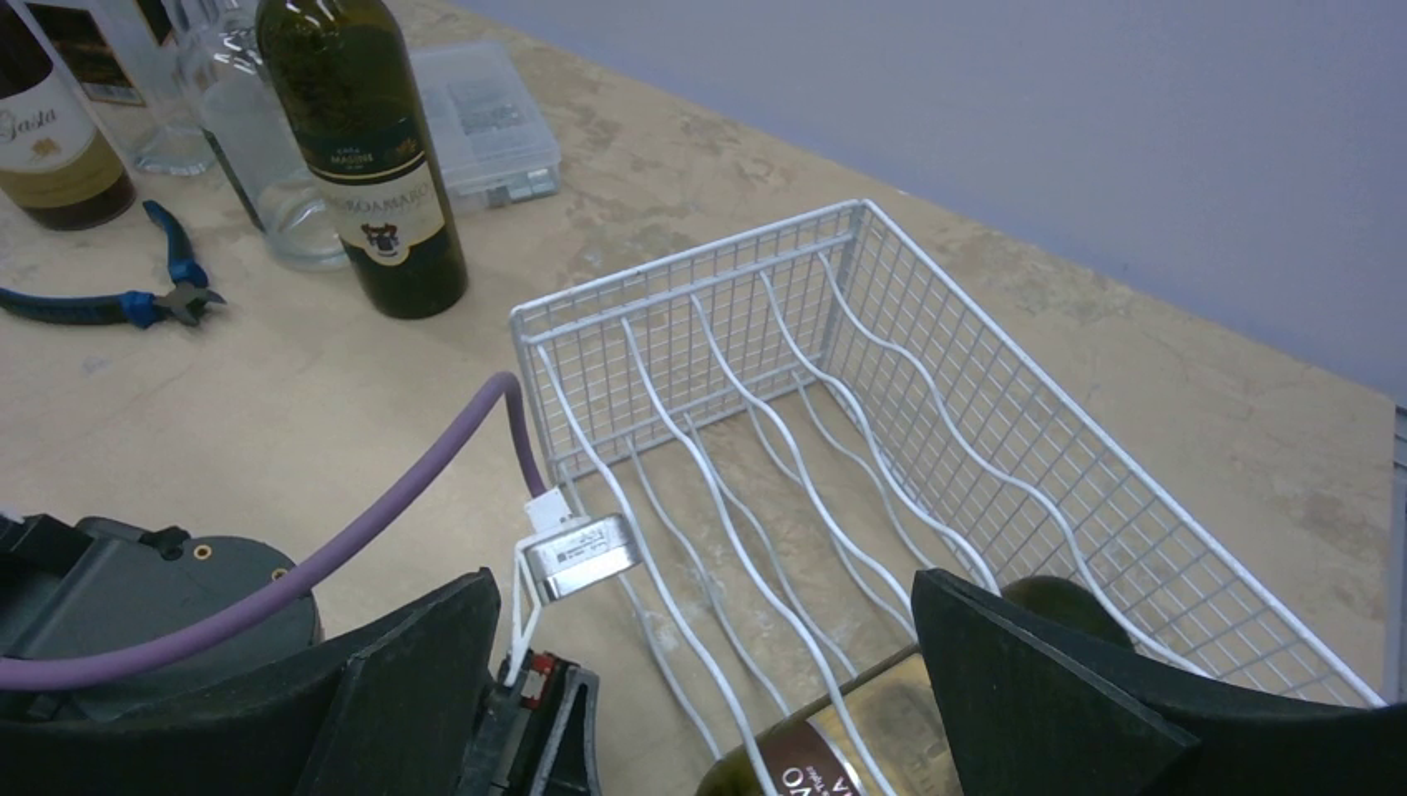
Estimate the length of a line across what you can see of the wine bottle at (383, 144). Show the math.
Real size ≈ 7.1 cm
Edge pixels: (312, 172), (426, 128)
Size in the image = √((426 − 312)² + (172 − 128)²) = 122 px
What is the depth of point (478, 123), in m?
0.605
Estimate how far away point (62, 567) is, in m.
0.191
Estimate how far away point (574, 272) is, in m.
0.558
